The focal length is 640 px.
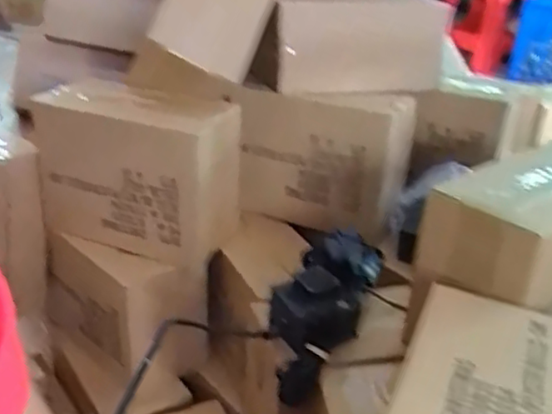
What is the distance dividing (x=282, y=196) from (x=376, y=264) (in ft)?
0.55

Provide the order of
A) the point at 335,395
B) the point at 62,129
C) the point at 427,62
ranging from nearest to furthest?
the point at 335,395 → the point at 62,129 → the point at 427,62

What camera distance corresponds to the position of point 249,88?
852 millimetres

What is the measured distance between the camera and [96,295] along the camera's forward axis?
807 mm

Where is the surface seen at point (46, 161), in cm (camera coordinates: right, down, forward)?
(-29.3, -5.8, 80.8)

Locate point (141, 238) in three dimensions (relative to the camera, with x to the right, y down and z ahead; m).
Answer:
(-0.165, 0.039, 0.778)

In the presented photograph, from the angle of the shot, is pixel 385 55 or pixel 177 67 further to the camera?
pixel 385 55

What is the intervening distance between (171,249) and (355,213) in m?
0.24

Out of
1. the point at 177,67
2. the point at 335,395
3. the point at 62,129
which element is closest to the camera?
the point at 335,395

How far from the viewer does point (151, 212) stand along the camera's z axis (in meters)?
0.76

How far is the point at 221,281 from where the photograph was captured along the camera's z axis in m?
0.81

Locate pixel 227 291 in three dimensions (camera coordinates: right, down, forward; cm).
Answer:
(-6.1, 10.6, 80.3)

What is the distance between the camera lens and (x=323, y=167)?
2.757 feet

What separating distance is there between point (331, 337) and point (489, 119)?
0.41 metres

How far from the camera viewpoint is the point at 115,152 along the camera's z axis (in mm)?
752

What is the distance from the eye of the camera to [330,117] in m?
0.82

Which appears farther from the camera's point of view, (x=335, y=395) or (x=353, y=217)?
(x=353, y=217)

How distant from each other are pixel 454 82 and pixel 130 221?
0.56 m

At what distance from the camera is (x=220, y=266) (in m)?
0.80

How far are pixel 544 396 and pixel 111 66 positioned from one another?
0.79m

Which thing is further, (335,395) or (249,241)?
(249,241)

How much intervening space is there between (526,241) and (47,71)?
2.633ft

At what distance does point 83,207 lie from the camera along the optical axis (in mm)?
798
